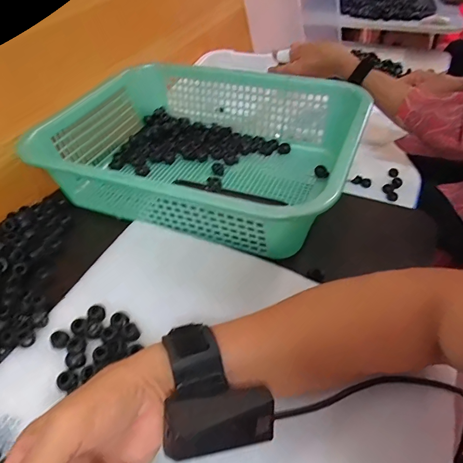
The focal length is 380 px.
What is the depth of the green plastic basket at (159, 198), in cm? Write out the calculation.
Opposite edges: (42, 122), (337, 201)
Real size ≈ 40.8 cm
Apparent size = √((337 − 42)² + (201 − 122)²) = 305 px
Depth = focal length × real size ÷ apparent size = 380 × 40.8 ÷ 305 = 50.8 cm
